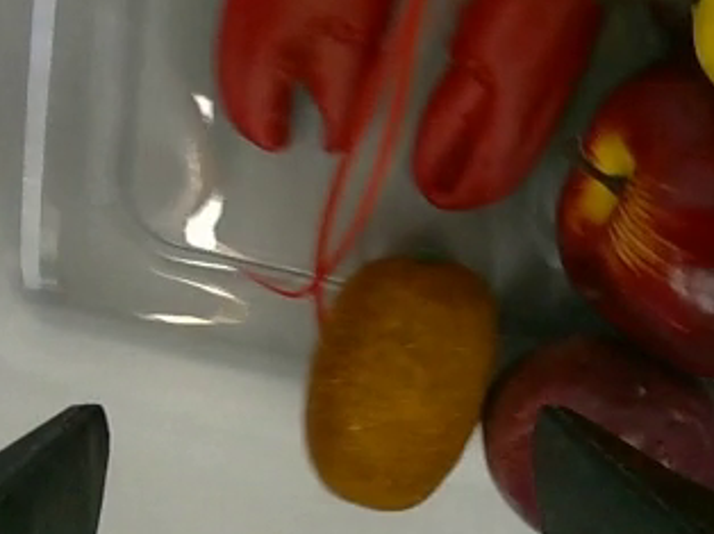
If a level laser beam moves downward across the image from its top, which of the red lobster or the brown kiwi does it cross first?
The red lobster.
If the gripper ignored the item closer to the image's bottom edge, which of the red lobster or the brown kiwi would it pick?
The red lobster.
